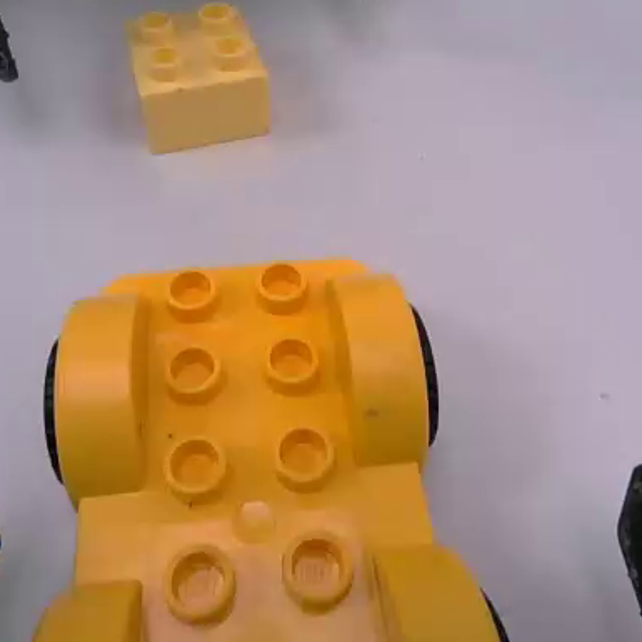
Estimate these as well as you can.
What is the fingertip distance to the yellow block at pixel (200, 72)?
about 11.7 centimetres
